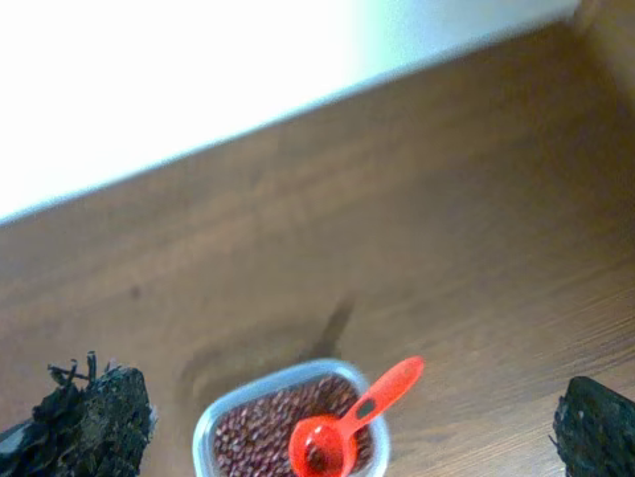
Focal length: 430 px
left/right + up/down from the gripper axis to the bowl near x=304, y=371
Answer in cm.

Left 4.9 cm, then down 19.4 cm

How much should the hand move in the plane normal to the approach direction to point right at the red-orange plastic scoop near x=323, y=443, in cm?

Left 3.3 cm, then down 25.2 cm

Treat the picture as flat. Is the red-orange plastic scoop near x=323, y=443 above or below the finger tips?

Below

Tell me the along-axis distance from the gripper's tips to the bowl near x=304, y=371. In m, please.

About 0.223 m

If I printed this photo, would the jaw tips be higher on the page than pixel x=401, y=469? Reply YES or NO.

YES

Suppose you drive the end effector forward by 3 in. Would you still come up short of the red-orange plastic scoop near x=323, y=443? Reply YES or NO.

YES

